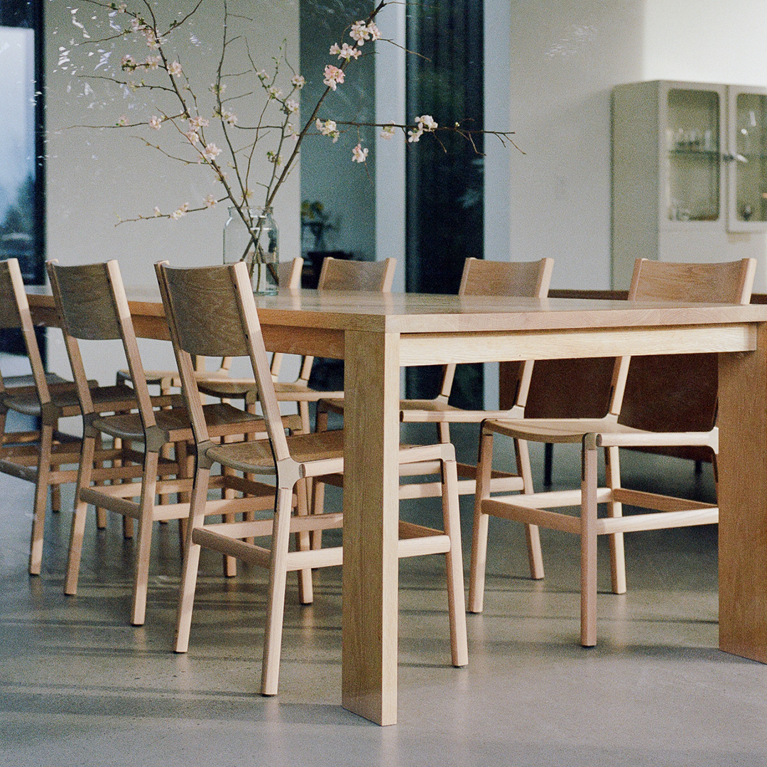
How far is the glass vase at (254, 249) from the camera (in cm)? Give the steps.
Edges: (255, 206), (255, 294)
Actual size ≈ 24.1 cm
Size in the image = 294 − 206 = 88 px
Focal length ≈ 1260 px
Depth = focal length × actual size ÷ size in the image = 1260 × 24.1 ÷ 88 = 345.1 cm
